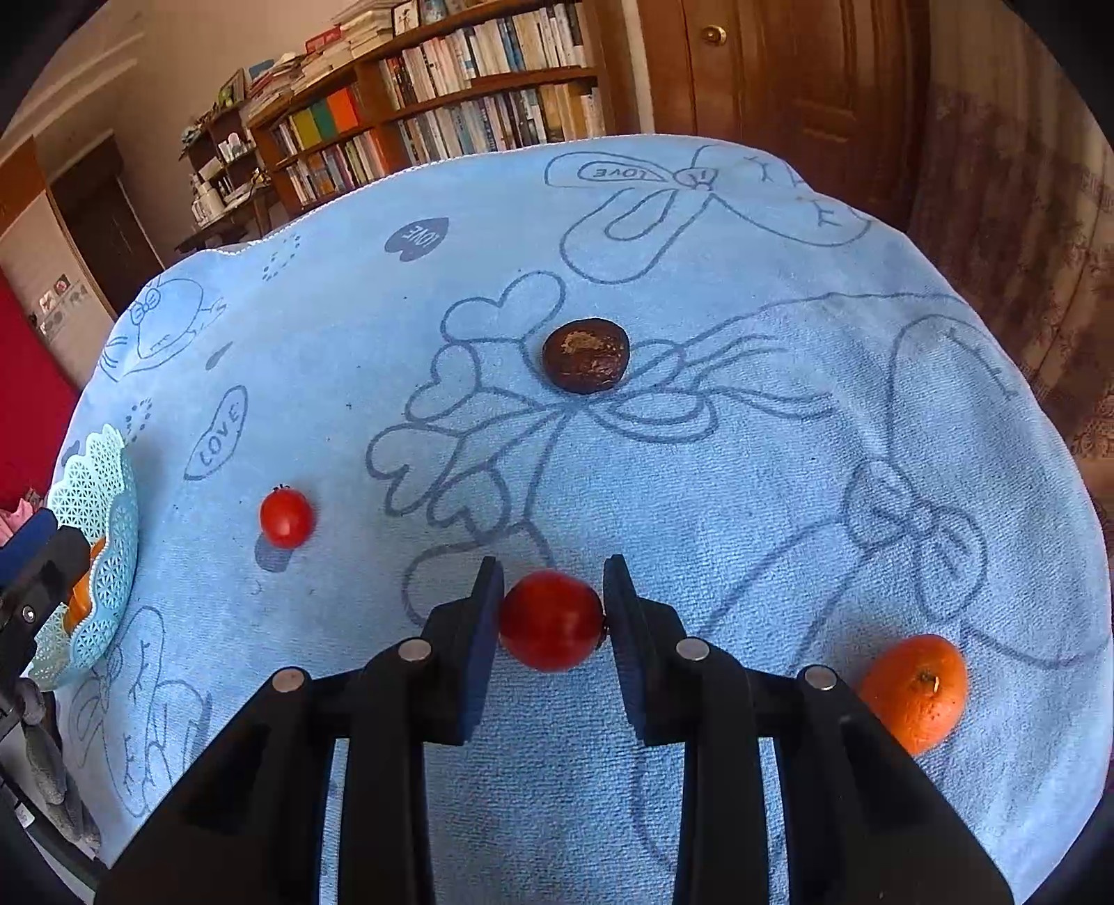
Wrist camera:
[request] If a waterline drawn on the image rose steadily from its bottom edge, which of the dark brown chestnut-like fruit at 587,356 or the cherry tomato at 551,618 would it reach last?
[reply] the dark brown chestnut-like fruit
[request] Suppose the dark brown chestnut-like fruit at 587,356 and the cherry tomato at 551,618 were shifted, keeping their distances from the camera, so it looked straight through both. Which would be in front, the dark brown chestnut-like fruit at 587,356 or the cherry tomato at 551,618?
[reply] the cherry tomato
